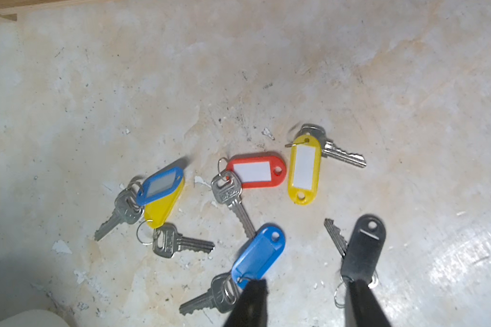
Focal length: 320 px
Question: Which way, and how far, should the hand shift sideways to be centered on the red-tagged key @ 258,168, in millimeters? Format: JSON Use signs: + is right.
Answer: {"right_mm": -27}

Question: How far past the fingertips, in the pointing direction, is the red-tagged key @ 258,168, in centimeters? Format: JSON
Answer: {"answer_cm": 14.3}

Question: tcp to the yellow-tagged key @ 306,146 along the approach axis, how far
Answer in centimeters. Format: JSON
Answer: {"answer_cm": 14.3}

